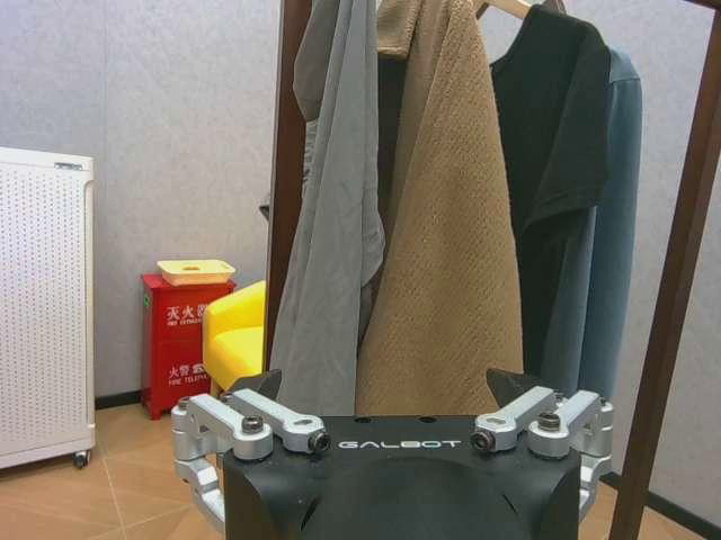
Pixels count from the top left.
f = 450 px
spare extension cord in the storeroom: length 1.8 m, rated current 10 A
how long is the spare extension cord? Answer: 1.8 m
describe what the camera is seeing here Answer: A black gripper labeled GALBOT faces clothes hanging on a dark-framed rack, with a red fire extinguisher box, a yellow seat and a white perforated panel on wheels off to the left.
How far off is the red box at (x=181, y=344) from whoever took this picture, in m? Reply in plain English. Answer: The red box at (x=181, y=344) sits 1.98 meters from the camera.
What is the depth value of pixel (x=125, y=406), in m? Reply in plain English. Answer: The range from the camera to pixel (x=125, y=406) is 2.07 meters.
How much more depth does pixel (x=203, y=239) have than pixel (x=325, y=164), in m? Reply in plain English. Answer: From the camera, pixel (x=203, y=239) is more distant than pixel (x=325, y=164) by 1.68 meters.
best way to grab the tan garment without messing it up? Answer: pinch the fabric gently, don't yank
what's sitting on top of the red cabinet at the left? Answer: a shallow pale yellow tray
